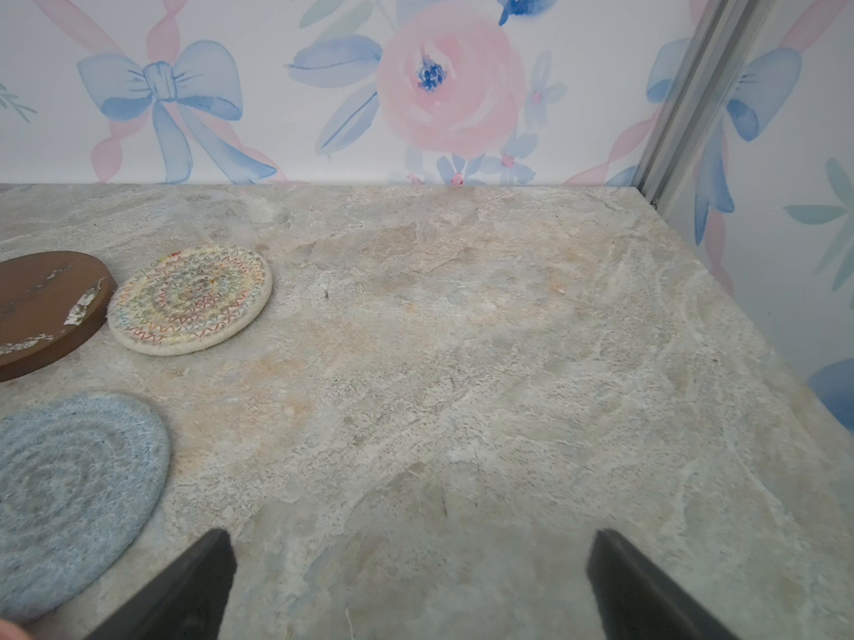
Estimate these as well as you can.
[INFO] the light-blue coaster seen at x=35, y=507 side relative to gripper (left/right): Left
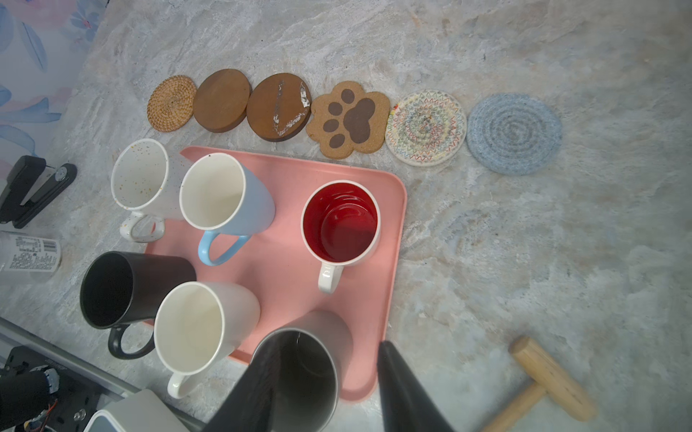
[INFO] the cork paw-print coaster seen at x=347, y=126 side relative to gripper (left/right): Right
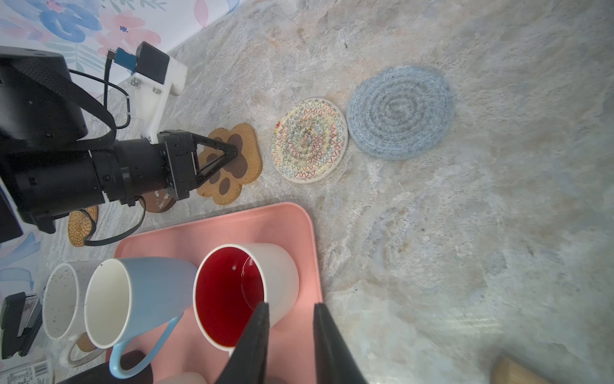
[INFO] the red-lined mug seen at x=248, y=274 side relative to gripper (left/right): Left
